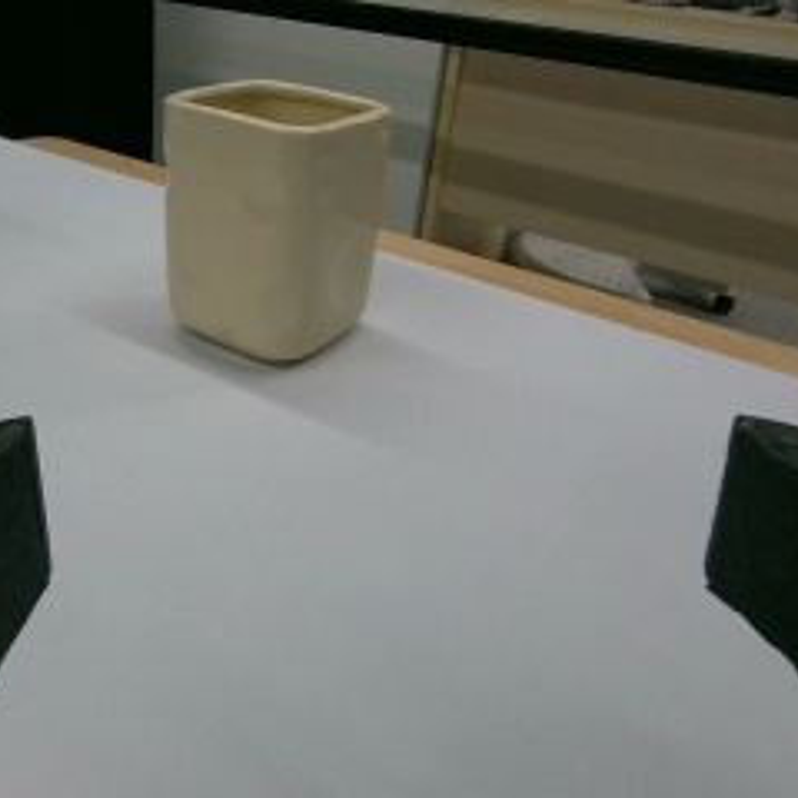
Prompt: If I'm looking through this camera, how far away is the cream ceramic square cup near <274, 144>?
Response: Approx. 27.4 centimeters

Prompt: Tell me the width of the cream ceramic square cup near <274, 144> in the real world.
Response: Approx. 9.6 centimeters

